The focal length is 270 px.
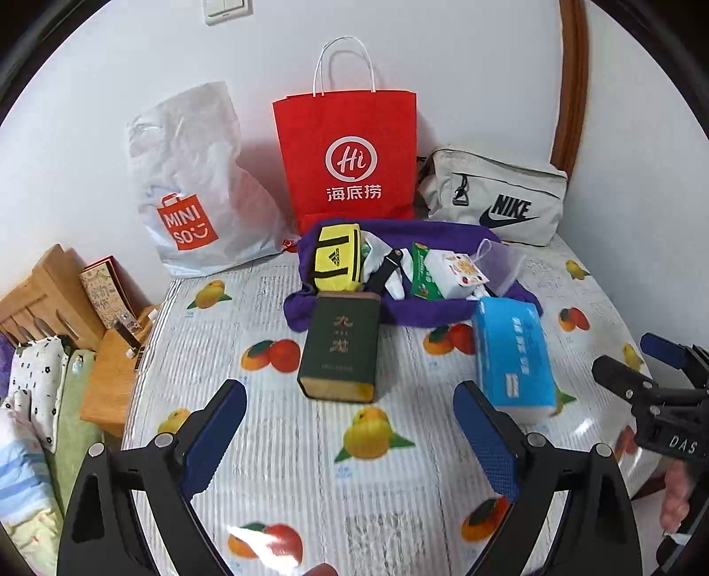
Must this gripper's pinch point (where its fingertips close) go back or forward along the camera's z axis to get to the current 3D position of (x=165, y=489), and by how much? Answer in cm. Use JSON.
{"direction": "back", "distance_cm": 8.5}

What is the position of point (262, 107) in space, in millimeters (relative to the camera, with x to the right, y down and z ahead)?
(-169, -389, 401)

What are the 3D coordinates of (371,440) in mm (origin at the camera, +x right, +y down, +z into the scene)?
(23, 145, 271)

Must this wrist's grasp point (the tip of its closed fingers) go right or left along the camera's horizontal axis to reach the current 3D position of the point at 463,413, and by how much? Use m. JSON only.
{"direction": "right", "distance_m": 0.048}

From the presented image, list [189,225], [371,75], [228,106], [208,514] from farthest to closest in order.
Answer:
[371,75]
[189,225]
[228,106]
[208,514]

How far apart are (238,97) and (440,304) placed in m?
0.523

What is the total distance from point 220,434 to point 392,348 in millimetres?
286

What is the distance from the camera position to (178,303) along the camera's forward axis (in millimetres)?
422

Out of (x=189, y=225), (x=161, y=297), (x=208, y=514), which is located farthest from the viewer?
(x=161, y=297)

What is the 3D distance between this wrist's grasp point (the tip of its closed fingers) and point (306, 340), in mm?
168

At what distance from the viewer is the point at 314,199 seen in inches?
18.17

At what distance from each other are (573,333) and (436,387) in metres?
0.273

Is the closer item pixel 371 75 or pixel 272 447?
pixel 272 447

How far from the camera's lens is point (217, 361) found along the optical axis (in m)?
0.345

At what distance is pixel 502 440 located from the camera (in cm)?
6.8

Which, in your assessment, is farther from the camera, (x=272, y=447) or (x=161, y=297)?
(x=161, y=297)

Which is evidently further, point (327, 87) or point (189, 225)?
point (327, 87)

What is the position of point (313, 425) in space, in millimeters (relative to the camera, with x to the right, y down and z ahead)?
(-42, 133, 287)

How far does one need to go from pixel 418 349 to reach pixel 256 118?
51.0 centimetres

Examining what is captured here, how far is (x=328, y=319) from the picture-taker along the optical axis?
306 millimetres

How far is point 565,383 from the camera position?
0.941 ft

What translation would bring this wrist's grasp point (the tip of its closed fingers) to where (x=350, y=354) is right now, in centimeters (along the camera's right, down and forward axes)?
(0.0, 1.3, 14.5)

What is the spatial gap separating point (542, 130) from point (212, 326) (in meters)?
0.890

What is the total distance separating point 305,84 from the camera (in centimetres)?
38.4

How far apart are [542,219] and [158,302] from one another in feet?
3.392

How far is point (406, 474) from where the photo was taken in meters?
0.243

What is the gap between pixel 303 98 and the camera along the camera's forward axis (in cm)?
32.0
